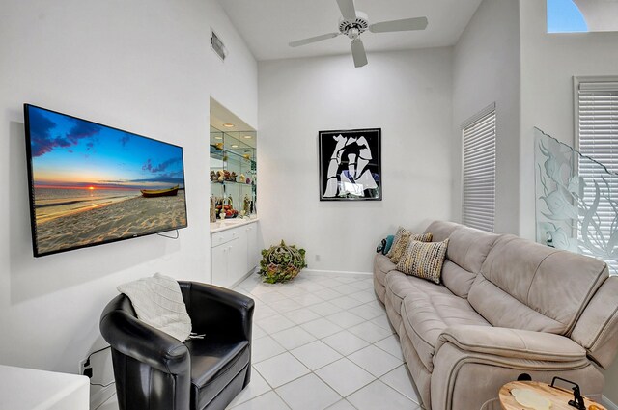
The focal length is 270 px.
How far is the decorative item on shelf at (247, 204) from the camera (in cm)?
486.7
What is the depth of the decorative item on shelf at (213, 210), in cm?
363.5
